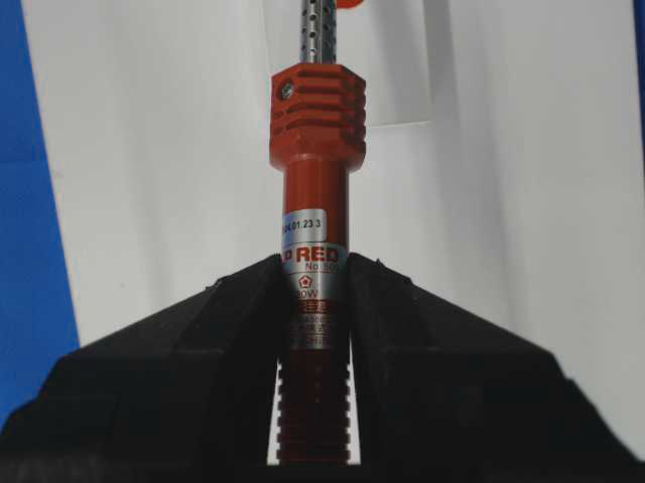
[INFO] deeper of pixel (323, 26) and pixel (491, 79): pixel (491, 79)
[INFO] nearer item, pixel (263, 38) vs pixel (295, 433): pixel (295, 433)
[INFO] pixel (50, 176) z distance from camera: 250 millimetres
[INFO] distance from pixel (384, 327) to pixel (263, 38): 183 millimetres
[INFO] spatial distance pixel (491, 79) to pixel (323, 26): 120 millimetres
